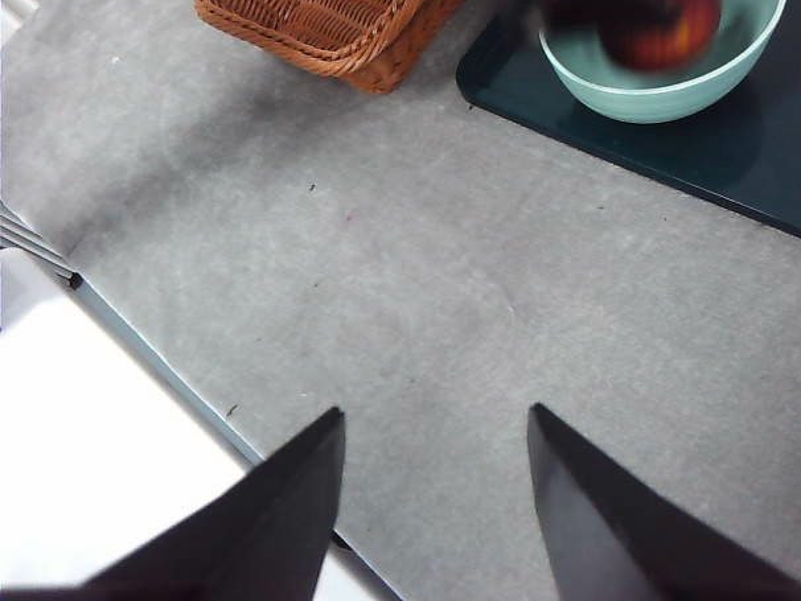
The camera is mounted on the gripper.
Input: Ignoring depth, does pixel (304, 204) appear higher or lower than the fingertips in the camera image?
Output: higher
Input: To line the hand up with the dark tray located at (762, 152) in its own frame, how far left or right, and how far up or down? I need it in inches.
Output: right by 6.7, up by 0.9
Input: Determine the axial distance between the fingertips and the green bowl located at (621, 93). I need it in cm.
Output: 20.6
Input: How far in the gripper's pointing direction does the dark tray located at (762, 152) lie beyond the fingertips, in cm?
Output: 21.3
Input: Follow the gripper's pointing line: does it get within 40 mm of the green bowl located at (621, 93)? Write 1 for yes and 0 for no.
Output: 0
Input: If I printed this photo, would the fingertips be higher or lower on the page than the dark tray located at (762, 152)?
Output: lower
